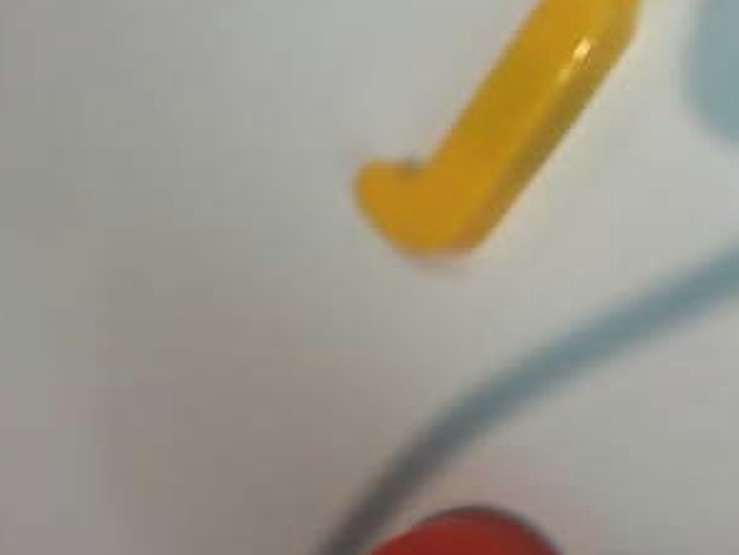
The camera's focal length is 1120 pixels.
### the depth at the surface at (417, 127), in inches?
4.3 inches.

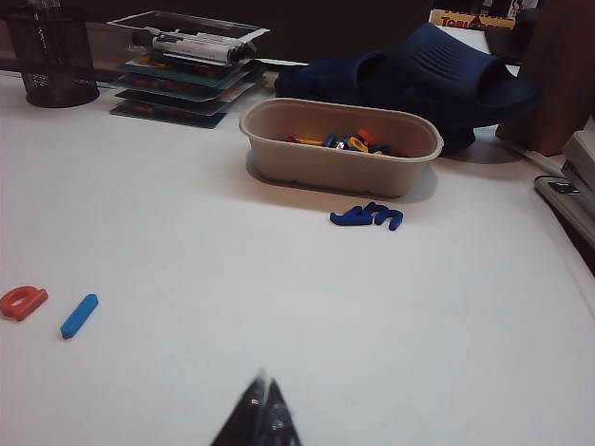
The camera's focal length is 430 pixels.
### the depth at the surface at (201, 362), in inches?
9.8 inches.

